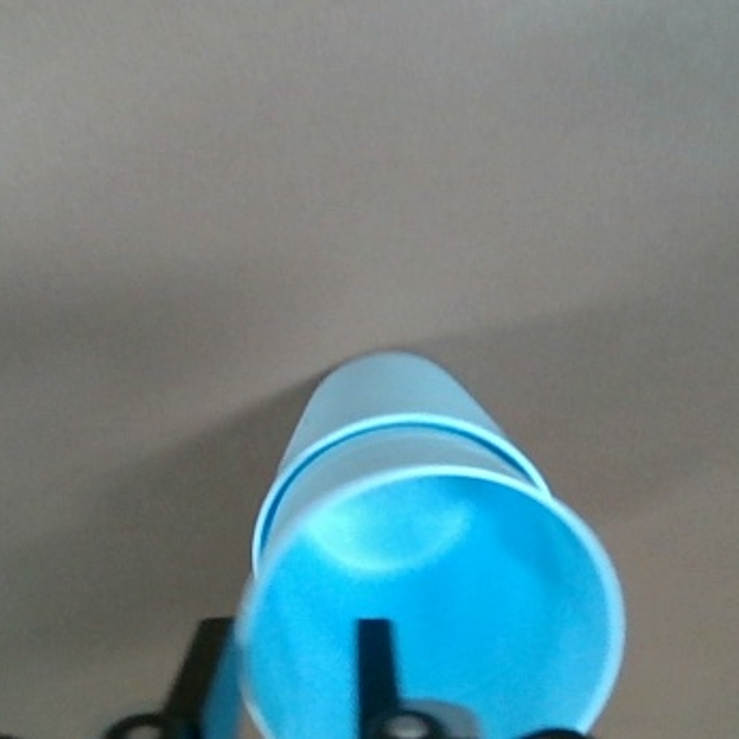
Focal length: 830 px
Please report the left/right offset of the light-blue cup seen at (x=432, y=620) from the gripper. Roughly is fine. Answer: right 0.03 m
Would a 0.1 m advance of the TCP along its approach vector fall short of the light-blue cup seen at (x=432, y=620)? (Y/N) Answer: N
